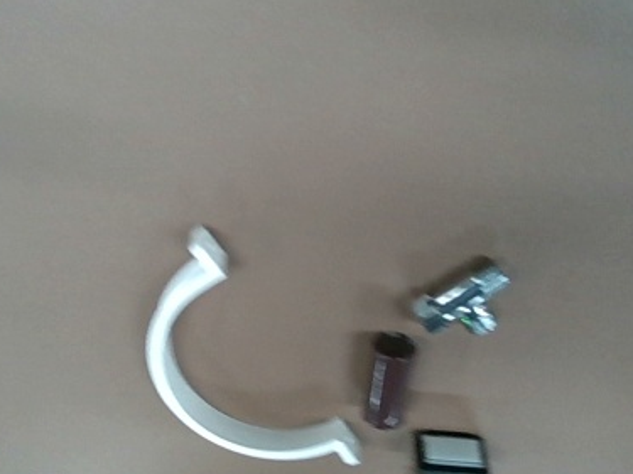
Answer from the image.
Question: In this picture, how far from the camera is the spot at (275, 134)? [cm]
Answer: 37.8 cm

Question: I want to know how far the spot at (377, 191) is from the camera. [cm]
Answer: 39.2 cm

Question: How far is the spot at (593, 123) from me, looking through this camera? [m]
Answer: 0.372 m

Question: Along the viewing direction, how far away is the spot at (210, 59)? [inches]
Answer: 14.2 in

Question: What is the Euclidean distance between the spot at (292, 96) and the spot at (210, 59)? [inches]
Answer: 1.9 in

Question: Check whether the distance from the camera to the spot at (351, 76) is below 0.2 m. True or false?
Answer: False

